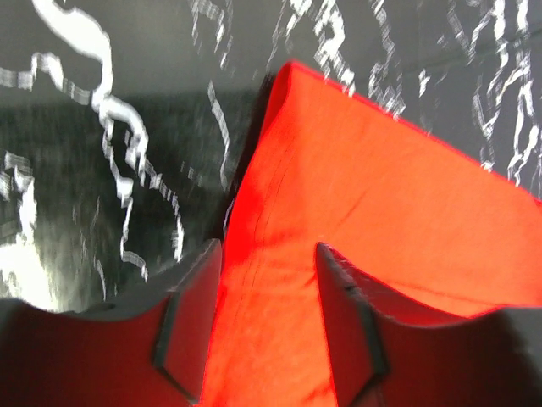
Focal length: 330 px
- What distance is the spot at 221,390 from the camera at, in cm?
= 19.6
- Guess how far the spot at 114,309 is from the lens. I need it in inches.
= 2.8
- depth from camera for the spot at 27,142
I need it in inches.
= 5.5
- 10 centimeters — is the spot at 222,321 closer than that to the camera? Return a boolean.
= False
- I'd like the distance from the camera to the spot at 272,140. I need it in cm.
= 18.4
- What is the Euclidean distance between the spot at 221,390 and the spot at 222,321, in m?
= 0.044
